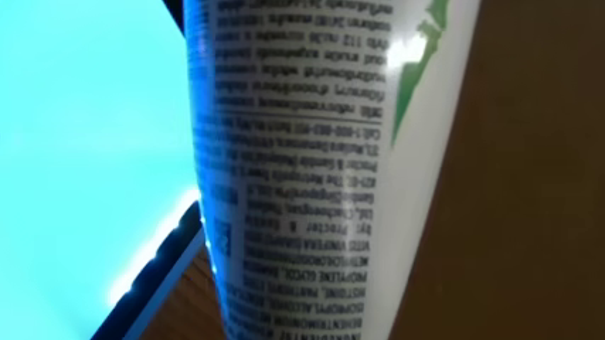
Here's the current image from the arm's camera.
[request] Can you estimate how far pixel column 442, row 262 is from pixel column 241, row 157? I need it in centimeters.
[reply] They're about 25.8cm apart.
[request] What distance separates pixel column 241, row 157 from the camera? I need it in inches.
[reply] Around 2.4in.
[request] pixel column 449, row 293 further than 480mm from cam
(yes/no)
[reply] No
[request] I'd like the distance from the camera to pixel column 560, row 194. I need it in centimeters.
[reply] Around 23.3cm.
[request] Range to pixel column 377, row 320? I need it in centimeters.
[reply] 6.4cm or so.
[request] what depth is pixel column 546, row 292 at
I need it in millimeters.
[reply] Pixel column 546, row 292 sits about 291mm away.
